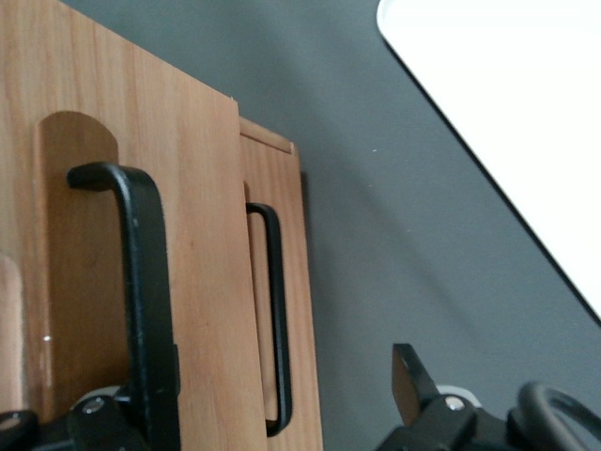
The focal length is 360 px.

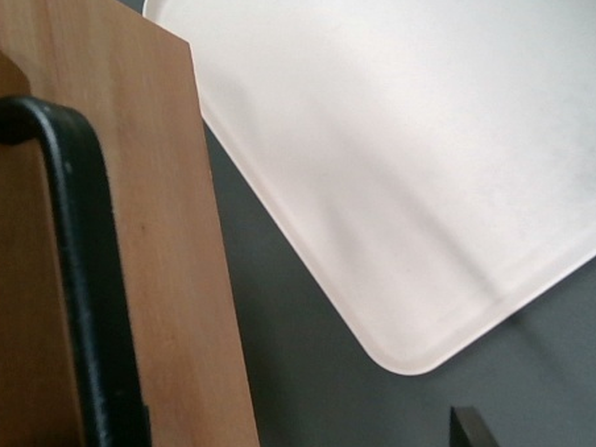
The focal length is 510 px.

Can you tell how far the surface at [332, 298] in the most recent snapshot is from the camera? The distance from the camera to the surface at [332, 298] in the most recent snapshot is 14.6 inches.
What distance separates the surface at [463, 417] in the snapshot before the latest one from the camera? The surface at [463, 417] in the snapshot before the latest one has a depth from the camera of 3.5 inches.
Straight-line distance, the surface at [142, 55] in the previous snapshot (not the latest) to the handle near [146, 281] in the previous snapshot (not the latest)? The 3D distance between the surface at [142, 55] in the previous snapshot (not the latest) and the handle near [146, 281] in the previous snapshot (not the latest) comes to 5.1 inches.
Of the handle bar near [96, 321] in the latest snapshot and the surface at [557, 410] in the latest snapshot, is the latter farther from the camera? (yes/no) Yes.
